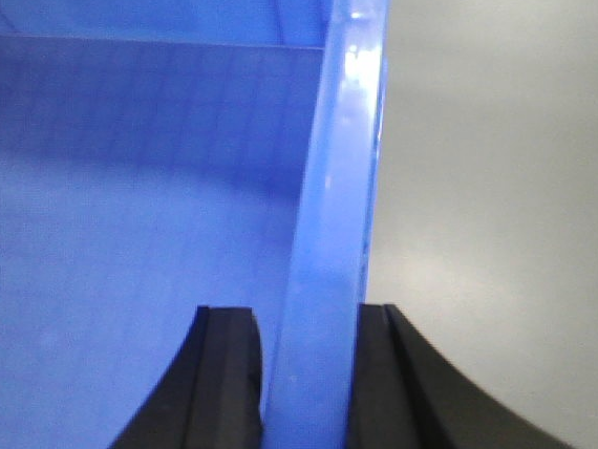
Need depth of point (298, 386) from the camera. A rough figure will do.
10 cm.
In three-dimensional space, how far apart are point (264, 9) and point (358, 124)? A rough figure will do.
18 cm.
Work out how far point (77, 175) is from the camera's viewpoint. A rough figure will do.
31 cm.
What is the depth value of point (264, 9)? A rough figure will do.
30 cm.
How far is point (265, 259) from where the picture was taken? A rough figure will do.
28 cm.
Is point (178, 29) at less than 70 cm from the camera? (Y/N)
Y.
